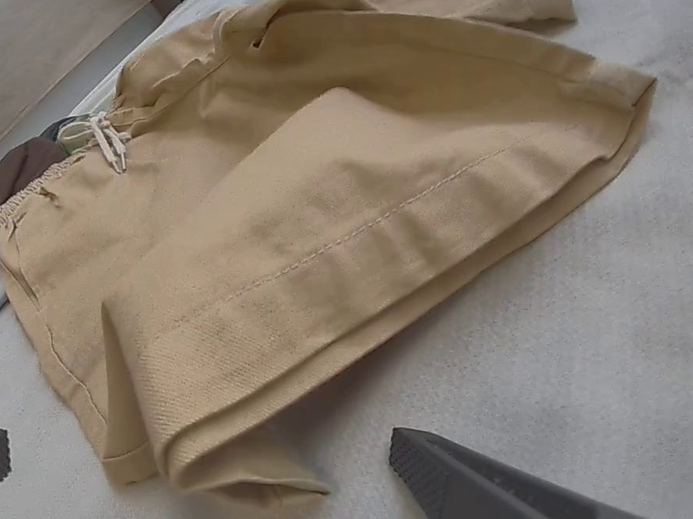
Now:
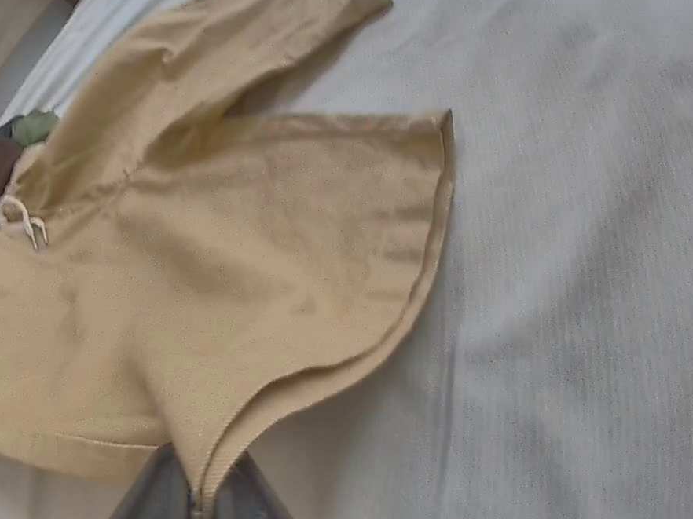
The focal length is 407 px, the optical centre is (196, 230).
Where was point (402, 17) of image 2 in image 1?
[614, 29]
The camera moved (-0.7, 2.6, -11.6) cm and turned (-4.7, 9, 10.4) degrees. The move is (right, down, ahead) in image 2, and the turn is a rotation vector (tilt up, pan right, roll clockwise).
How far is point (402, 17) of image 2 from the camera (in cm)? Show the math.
Same point in image 1: (614, 29)
Lens distortion: too large to triangulate
Depth by eye ≈ 23.8 cm
